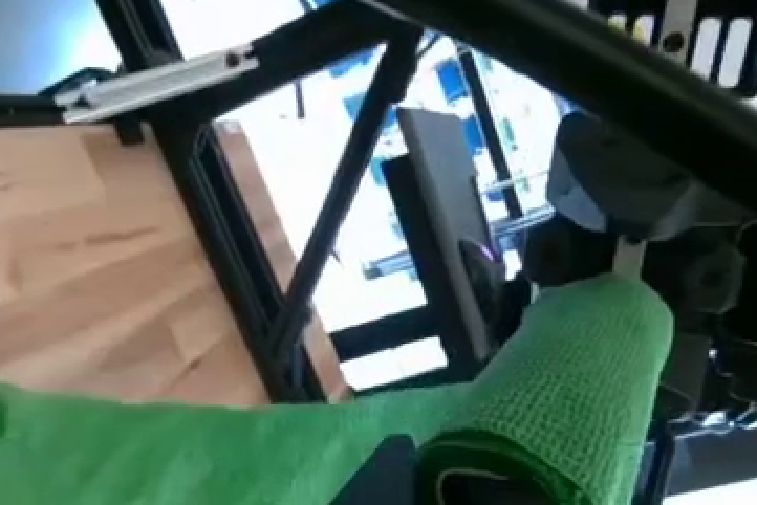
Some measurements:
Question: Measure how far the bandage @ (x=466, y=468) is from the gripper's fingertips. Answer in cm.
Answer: About 1.7 centimetres.

